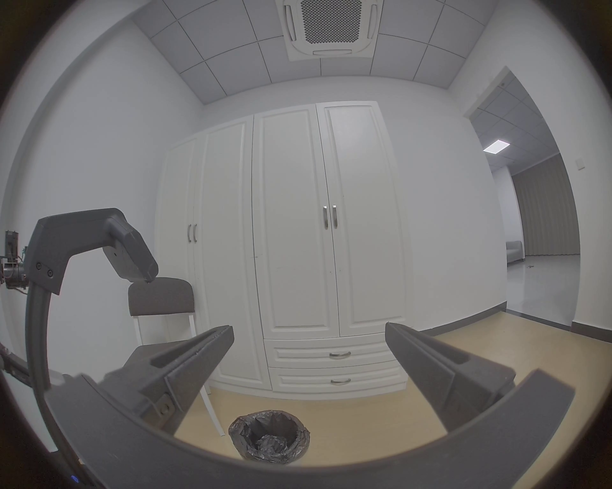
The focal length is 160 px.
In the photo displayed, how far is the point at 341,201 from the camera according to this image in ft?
2.589

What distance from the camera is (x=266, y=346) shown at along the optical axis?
790 mm

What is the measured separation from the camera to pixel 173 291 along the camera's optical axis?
2.471ft

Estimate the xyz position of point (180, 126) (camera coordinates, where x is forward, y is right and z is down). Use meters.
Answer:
(1.266, -1.349, -1.270)

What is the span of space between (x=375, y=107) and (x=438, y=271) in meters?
1.399

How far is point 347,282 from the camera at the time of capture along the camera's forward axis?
2.526 ft

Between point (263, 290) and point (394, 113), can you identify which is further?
point (394, 113)

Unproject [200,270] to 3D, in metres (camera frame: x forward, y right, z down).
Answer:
(0.851, -0.610, 0.150)

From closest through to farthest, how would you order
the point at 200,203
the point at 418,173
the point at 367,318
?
the point at 367,318 → the point at 200,203 → the point at 418,173

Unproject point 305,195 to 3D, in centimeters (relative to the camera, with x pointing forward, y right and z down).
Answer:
(80.8, 0.1, -24.4)

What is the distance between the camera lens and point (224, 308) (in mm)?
825

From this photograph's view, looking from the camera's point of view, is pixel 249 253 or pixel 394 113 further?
pixel 394 113

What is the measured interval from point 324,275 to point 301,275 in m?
0.114

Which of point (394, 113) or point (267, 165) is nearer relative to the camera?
point (267, 165)

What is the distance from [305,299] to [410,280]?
53.3 centimetres

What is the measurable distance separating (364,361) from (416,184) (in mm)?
1479

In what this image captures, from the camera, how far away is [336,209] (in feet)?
2.591

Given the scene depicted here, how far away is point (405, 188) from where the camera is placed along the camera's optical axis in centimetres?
129.0

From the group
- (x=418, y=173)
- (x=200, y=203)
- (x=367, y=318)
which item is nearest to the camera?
(x=367, y=318)

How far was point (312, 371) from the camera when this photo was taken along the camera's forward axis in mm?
758

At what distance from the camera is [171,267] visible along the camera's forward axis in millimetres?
877

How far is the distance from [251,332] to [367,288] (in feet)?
2.136

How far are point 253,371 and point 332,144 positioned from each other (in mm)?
1355
